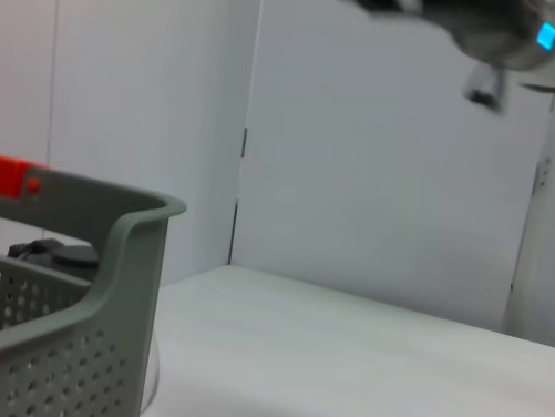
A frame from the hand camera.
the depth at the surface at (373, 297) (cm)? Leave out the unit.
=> 94.2
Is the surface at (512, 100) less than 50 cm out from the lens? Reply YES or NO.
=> NO.
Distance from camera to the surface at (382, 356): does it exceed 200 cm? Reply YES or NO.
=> NO.
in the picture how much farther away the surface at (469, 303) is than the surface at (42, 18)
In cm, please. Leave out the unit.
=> 30.5
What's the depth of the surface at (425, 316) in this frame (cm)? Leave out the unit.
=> 89.2
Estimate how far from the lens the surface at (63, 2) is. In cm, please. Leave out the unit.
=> 61.3
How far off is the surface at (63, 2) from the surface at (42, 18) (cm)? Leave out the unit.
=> 3.0
